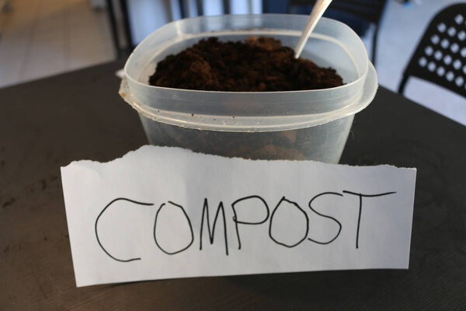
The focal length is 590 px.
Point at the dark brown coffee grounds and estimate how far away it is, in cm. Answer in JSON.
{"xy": [242, 68], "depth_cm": 42.4}
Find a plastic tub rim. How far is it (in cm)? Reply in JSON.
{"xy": [240, 92], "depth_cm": 35.4}
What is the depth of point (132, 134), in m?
0.517
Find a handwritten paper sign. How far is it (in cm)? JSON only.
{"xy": [232, 218], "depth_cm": 37.4}
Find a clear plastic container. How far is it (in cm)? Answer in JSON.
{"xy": [252, 110], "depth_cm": 36.1}
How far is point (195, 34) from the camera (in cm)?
49.8
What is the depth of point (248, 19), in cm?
50.7
